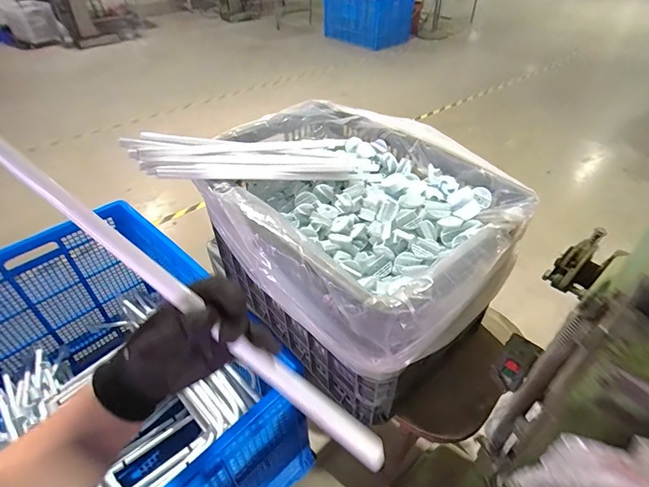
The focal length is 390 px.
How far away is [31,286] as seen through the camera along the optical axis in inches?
52.81

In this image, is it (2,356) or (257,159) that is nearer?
(257,159)

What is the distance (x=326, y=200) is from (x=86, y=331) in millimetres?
1243

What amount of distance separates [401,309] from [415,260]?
0.219 m

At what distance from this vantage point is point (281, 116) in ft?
3.305

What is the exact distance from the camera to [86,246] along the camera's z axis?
1.409m

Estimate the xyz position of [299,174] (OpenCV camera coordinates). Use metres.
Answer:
(-0.057, -0.160, 0.887)

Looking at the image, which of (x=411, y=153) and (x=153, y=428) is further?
(x=153, y=428)

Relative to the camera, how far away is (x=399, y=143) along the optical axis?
97.4cm

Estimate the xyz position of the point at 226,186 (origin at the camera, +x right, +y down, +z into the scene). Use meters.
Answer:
(-0.197, -0.116, 0.781)

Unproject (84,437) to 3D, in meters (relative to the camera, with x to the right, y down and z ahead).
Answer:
(-0.205, 0.165, 0.329)

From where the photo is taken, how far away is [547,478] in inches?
6.95

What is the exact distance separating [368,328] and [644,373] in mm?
452

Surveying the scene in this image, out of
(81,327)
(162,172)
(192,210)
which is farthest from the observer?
(192,210)

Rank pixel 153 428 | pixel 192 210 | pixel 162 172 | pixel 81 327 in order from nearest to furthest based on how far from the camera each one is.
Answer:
1. pixel 162 172
2. pixel 153 428
3. pixel 81 327
4. pixel 192 210

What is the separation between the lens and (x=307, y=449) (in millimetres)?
1217

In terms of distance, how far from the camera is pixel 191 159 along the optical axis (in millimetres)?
796

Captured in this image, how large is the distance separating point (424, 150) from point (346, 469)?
121.8cm

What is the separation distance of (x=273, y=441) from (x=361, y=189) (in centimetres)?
68.7

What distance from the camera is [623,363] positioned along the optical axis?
130 millimetres

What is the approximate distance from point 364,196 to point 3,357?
1399 mm

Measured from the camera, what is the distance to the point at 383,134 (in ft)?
3.249

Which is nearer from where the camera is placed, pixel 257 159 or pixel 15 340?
pixel 257 159
